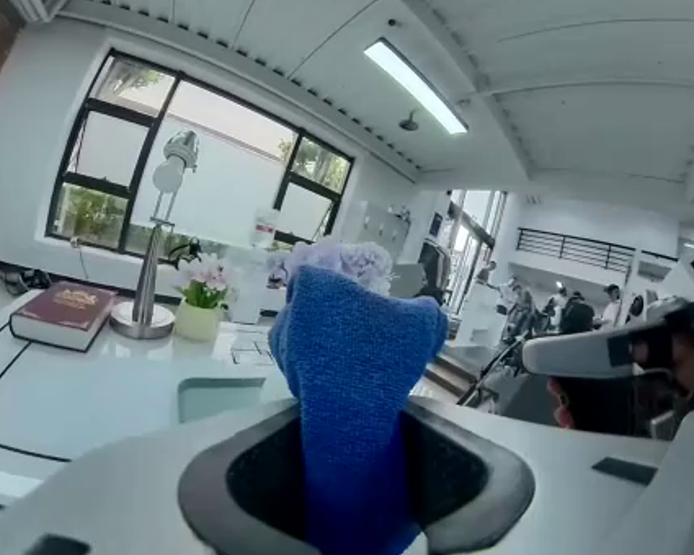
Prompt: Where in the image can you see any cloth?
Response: (351,402)

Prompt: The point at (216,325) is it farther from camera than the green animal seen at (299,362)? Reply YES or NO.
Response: I don't see the green animal anywhere in the frame.

